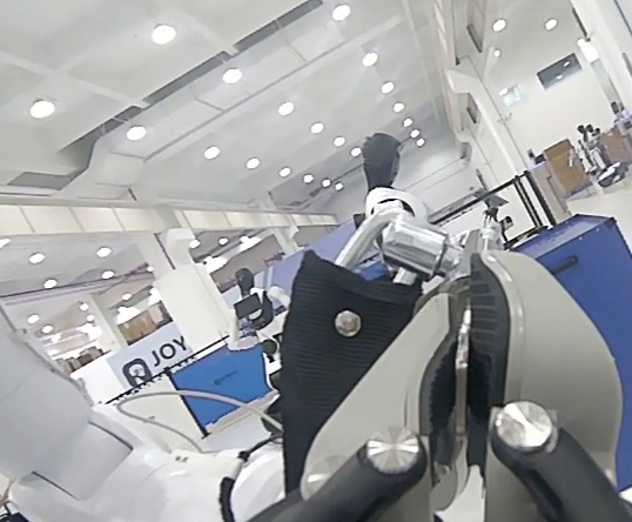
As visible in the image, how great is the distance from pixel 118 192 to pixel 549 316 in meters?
7.083

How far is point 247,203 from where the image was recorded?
22.406 ft

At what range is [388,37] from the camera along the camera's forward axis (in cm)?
655.0

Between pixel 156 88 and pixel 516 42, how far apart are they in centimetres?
366.6

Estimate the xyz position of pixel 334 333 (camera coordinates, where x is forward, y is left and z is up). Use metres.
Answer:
(0.171, -0.005, -0.020)

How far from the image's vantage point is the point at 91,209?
655.2 cm

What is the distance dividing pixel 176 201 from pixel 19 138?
179.2 cm

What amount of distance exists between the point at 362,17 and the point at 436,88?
1114mm

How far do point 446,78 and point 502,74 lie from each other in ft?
2.187

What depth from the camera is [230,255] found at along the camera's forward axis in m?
6.443

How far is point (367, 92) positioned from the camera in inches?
260.30

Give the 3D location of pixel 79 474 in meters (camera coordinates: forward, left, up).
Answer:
(0.538, 0.213, -0.190)

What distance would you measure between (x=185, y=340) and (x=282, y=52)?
319.5 cm

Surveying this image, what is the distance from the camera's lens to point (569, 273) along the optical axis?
1.396 metres

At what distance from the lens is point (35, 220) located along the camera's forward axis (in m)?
6.246

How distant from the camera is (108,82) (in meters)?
5.410

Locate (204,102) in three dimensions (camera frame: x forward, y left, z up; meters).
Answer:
(6.374, 1.166, 1.711)

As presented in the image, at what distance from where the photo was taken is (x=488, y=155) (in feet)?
19.164
